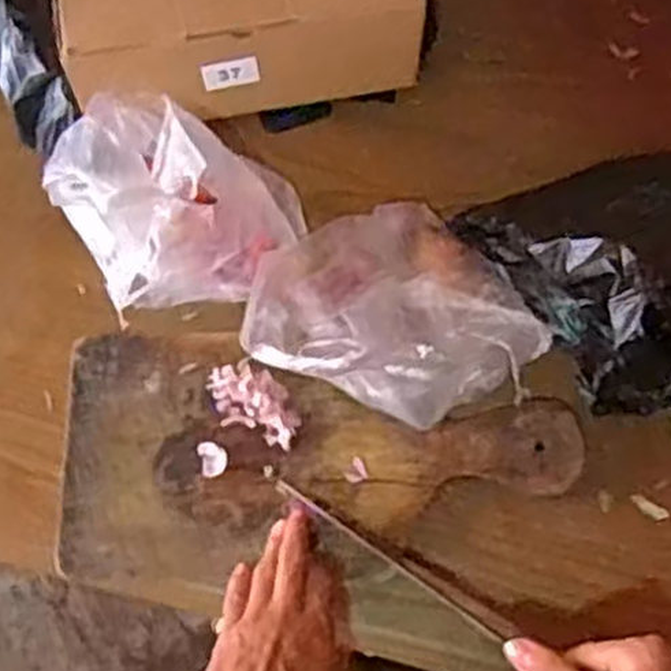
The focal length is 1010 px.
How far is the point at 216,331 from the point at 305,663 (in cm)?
24.6

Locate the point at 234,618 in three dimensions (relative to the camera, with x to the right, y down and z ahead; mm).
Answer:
(-61, 167, 612)

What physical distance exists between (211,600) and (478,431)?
0.212m

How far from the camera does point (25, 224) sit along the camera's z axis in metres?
0.760

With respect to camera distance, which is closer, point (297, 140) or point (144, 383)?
point (144, 383)

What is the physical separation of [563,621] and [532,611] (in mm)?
21

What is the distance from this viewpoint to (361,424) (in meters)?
0.706

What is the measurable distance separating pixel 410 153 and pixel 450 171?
35 millimetres

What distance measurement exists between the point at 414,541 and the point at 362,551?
4.5 cm

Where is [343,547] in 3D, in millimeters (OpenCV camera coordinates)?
(5, 136, 667)

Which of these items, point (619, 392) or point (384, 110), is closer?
point (619, 392)

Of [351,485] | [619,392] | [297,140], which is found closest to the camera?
[619,392]

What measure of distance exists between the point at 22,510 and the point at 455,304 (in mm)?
325

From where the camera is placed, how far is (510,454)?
2.319 feet

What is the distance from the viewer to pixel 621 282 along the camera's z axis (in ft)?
1.992

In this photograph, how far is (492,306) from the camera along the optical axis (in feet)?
2.073

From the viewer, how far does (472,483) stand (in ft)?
2.308

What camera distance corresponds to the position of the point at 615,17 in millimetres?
823

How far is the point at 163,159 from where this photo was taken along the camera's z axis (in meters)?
0.671

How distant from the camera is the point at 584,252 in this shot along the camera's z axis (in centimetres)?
63.7

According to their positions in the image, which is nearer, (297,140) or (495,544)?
(495,544)

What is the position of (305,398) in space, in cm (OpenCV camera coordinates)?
(-2.1, 4.3, 70.8)

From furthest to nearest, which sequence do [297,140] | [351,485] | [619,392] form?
1. [297,140]
2. [351,485]
3. [619,392]
